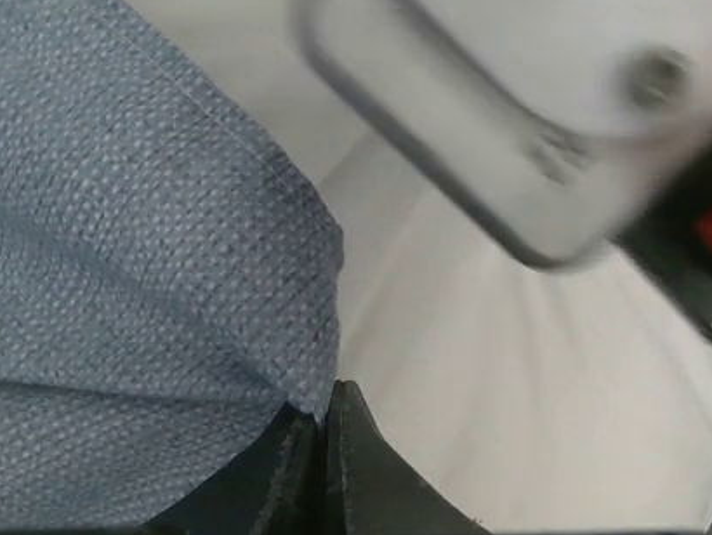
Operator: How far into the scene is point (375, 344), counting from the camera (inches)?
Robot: 9 inches
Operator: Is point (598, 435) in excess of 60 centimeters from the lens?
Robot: No
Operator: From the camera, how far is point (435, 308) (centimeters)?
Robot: 23 centimeters
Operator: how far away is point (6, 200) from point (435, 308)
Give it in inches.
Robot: 5 inches
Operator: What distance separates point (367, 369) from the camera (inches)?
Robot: 9 inches
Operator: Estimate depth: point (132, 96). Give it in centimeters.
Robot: 15 centimeters
